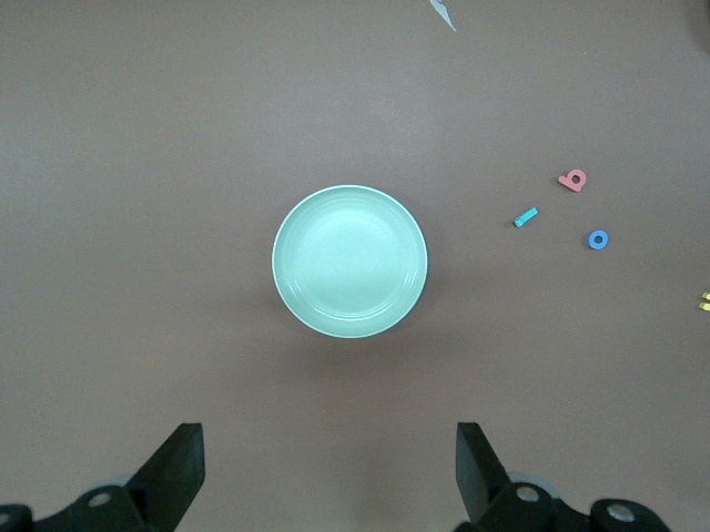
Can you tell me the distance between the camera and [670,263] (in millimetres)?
564

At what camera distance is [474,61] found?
1.719ft

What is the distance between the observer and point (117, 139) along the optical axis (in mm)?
545

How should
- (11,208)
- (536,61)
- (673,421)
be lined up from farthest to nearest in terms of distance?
(673,421) > (11,208) > (536,61)

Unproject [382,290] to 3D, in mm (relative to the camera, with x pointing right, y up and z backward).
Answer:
(31, -26, -567)

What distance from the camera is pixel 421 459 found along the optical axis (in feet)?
2.031

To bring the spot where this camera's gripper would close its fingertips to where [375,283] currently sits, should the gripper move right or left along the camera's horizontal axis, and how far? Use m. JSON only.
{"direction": "right", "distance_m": 0.033}

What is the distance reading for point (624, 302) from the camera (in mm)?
575

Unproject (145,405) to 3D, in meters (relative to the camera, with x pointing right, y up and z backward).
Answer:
(-0.304, -0.192, -0.610)

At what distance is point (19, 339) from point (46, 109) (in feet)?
1.036

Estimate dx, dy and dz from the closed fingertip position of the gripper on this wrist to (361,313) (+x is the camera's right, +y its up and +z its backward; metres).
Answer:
(0.014, 0.006, -0.407)

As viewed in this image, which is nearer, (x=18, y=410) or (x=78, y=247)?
(x=78, y=247)

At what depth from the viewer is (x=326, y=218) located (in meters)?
0.554

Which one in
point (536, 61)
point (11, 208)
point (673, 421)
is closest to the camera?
point (536, 61)

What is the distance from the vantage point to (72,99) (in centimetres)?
53.8

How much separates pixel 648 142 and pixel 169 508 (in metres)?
0.635

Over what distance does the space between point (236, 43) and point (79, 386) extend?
1.688 ft

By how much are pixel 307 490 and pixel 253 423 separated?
131 millimetres

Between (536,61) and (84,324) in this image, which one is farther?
(84,324)

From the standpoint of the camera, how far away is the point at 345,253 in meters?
0.563

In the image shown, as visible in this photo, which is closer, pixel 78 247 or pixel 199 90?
pixel 199 90

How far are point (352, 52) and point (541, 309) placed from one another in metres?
0.413

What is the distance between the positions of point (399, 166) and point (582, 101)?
24.1 cm

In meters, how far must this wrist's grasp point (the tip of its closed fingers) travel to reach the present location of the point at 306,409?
0.467

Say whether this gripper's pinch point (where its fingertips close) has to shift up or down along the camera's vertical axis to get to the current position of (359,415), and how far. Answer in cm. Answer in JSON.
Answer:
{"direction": "down", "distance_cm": 14.2}

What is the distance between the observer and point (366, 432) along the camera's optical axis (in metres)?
0.613

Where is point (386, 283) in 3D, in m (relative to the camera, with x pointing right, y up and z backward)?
(0.037, -0.016, -0.566)
